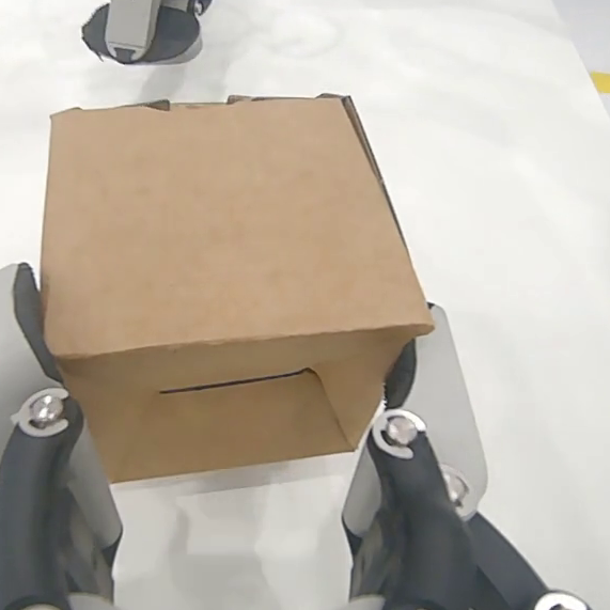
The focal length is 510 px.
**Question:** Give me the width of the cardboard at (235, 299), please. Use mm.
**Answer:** 76 millimeters

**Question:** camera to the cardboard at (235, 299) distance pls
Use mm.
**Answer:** 102 millimeters

